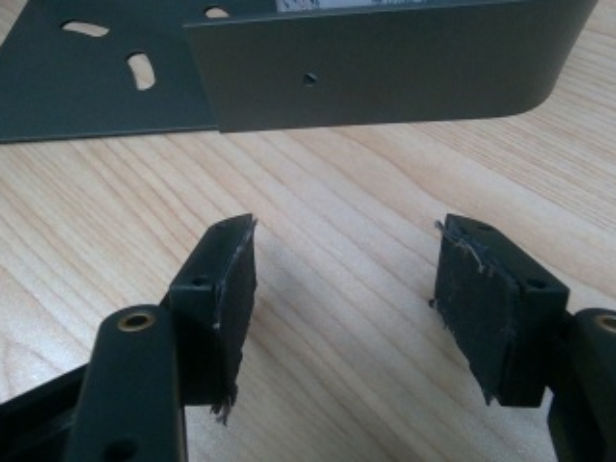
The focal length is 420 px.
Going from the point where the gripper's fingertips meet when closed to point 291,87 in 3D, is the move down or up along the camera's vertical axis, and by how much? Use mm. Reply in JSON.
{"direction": "up", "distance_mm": 51}

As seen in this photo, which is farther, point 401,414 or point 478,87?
point 478,87

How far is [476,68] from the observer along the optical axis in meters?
0.12

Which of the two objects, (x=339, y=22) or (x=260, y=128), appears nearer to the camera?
(x=339, y=22)

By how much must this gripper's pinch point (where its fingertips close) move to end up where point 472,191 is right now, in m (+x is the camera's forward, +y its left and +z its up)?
(0.013, -0.041, 0.018)

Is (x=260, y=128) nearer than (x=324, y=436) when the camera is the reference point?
No

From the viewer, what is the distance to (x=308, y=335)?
0.11 m

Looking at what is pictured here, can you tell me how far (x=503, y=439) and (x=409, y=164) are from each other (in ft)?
0.26

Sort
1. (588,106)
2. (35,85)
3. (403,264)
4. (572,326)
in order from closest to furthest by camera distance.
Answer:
(572,326) < (403,264) < (588,106) < (35,85)

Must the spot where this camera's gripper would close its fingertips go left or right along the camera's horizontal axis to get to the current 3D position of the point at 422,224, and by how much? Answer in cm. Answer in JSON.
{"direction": "right", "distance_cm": 2.5}

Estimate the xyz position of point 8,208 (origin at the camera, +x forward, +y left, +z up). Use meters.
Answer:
(0.134, 0.097, 0.007)

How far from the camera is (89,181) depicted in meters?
0.14

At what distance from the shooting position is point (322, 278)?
114 millimetres

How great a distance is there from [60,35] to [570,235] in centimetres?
21.1

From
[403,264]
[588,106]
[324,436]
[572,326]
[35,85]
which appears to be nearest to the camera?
[572,326]

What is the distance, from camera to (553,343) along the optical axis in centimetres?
6.4

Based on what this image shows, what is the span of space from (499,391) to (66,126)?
6.21 inches

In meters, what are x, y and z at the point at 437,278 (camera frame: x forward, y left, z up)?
(0.103, -0.032, -0.012)

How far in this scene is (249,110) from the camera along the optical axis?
0.447ft

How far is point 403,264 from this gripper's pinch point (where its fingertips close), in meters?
0.02

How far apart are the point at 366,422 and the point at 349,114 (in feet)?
0.30

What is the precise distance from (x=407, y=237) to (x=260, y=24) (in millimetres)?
70

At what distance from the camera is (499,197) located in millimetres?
124

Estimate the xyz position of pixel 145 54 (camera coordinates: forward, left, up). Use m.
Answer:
(0.169, 0.066, 0.072)

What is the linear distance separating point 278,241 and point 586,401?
0.08 metres

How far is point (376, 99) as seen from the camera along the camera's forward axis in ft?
0.44

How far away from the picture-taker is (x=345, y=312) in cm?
10.9
